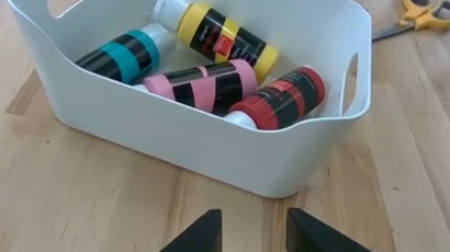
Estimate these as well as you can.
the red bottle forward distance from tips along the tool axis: 0.139 m.
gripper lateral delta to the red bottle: Right by 0.032 m.
